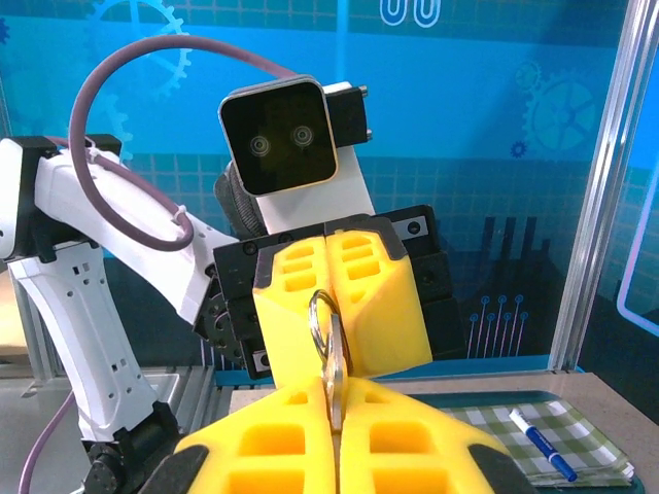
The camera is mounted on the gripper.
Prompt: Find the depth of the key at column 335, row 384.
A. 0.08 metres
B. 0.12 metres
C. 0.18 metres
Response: A.

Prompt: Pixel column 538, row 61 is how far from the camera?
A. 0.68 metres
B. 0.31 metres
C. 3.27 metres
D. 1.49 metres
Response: A.

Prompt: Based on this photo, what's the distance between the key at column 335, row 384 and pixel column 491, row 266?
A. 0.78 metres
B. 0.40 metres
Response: A.

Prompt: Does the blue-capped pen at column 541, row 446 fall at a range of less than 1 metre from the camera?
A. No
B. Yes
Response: B.

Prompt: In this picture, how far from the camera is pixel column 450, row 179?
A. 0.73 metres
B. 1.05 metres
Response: A.

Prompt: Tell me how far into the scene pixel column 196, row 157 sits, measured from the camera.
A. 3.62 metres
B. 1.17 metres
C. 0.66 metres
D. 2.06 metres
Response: C.

